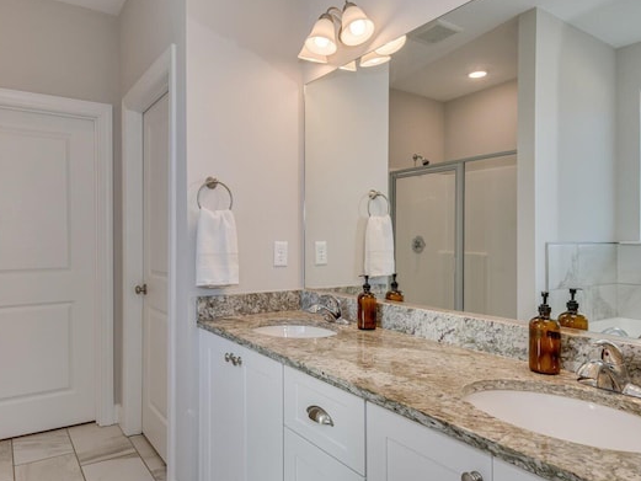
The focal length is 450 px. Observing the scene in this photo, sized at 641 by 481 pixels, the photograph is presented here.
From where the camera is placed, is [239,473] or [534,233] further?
[239,473]

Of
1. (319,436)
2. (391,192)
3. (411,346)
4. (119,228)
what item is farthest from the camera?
(119,228)

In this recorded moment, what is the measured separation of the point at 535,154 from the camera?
1333 millimetres

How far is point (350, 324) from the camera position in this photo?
1.85 meters

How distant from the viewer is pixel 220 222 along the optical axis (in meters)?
1.83

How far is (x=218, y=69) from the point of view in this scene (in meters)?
1.91

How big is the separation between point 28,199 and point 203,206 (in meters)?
1.46

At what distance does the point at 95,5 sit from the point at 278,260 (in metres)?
2.03

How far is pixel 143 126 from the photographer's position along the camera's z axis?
2.69 m

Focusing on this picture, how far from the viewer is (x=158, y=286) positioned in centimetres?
246

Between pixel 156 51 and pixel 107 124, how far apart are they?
2.85 feet

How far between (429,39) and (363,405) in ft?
4.22

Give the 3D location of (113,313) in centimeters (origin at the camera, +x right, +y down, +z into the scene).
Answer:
(-132, 46, 280)

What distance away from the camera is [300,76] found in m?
2.20

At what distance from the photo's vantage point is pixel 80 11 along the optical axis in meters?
2.70

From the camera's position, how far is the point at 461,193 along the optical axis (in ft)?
5.12

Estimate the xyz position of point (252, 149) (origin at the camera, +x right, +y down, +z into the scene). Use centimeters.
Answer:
(-31, -42, 202)

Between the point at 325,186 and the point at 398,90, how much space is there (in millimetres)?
559

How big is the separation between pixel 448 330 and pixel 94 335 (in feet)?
7.53

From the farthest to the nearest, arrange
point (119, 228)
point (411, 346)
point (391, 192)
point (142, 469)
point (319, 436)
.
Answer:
point (119, 228)
point (142, 469)
point (391, 192)
point (411, 346)
point (319, 436)

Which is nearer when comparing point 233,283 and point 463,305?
point 463,305

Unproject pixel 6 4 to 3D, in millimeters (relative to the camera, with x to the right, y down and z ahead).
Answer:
(-1801, -1356, 2469)

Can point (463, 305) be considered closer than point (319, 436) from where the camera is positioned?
No
